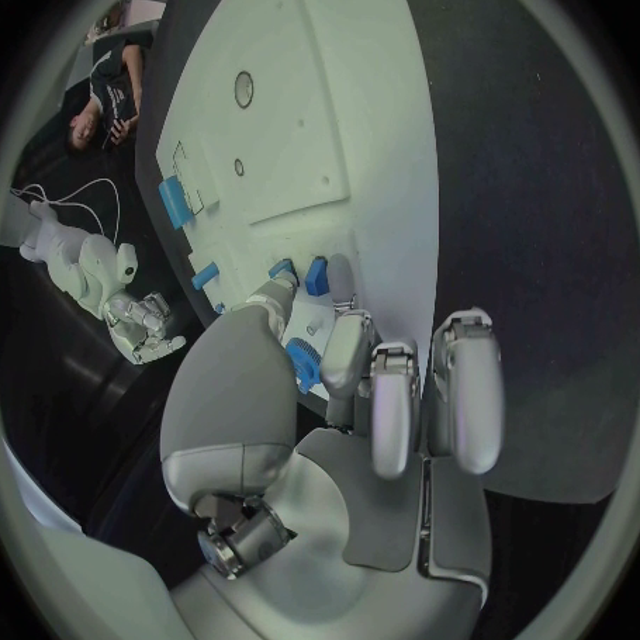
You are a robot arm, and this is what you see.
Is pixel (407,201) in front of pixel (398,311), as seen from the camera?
yes

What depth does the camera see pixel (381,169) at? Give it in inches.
approx. 3.3 inches

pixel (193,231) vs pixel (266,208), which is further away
pixel (193,231)

